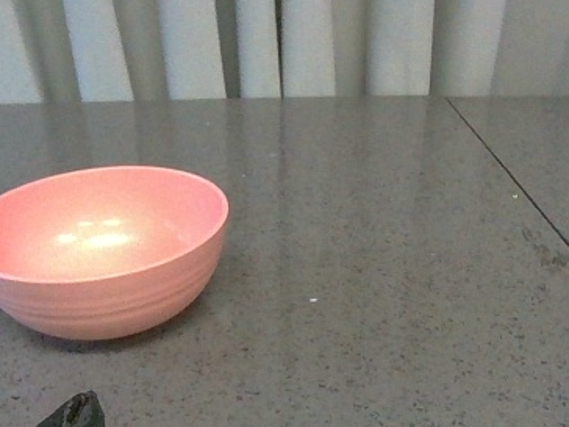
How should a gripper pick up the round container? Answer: Pinch its rim gently and keep it level
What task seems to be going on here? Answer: Possibly reaching for or placing tableware
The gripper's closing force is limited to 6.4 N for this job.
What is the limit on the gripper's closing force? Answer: The closing force is limited to 6.4 N.
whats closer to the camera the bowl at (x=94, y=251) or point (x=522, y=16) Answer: bowl at (x=94, y=251)
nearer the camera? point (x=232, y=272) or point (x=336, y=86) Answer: point (x=232, y=272)
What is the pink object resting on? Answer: The pink bowl is resting on a grey speckled countertop.
